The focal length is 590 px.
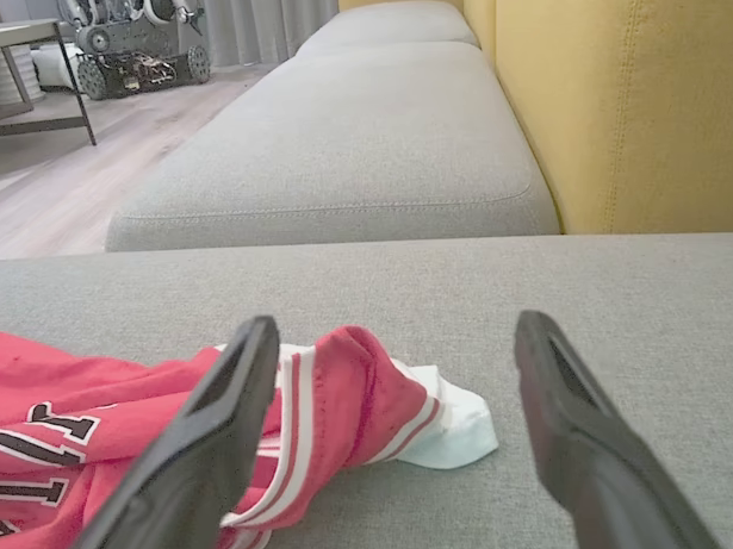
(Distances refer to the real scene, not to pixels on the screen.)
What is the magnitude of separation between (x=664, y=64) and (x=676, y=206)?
0.142 m

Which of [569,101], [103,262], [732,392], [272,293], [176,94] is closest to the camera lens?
[732,392]

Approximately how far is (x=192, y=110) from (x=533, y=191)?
2.395 m

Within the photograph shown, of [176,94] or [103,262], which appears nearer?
[103,262]

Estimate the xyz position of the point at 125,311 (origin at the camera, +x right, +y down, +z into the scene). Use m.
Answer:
(-0.170, 0.026, 0.420)

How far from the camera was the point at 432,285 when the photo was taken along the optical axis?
1.350ft

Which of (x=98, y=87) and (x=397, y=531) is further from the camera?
(x=98, y=87)

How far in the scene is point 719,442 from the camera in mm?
262

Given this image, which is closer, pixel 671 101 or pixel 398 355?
pixel 398 355

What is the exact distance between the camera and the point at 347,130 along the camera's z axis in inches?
32.55

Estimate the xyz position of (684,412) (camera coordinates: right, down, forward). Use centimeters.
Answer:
(15.6, 6.8, 27.9)

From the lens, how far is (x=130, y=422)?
250 mm

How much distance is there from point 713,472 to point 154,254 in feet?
1.530

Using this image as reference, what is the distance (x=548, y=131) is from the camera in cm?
77.3

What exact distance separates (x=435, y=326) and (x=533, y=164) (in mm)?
473

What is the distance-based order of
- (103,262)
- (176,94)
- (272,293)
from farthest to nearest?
1. (176,94)
2. (103,262)
3. (272,293)

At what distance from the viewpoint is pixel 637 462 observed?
0.072 m

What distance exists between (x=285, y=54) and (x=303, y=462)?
153.81 inches

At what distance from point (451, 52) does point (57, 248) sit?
1086mm

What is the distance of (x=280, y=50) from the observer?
12.430 ft

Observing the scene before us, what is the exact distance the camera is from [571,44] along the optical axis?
26.28 inches

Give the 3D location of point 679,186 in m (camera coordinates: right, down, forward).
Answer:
(0.312, -0.088, 0.572)

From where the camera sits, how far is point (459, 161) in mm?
727
